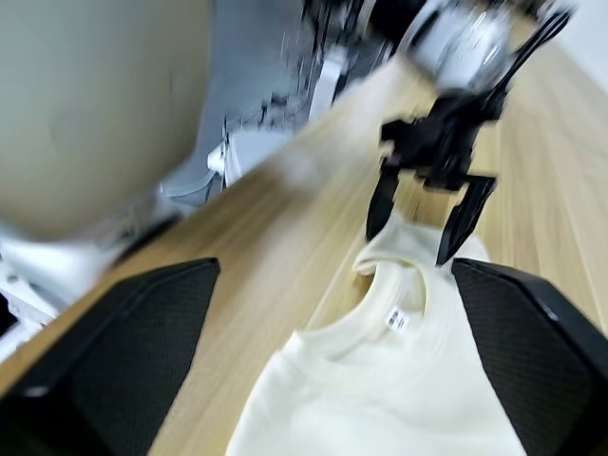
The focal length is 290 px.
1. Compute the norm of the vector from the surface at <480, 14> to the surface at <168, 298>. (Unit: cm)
around 31 cm
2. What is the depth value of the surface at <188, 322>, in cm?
around 8 cm
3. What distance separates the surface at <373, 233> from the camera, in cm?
around 30 cm
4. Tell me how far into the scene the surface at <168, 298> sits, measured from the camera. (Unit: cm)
around 7 cm
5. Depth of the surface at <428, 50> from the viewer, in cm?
around 25 cm
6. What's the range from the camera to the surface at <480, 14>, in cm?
around 23 cm
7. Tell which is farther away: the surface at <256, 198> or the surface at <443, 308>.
the surface at <256, 198>
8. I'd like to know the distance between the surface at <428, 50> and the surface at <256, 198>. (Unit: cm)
around 21 cm
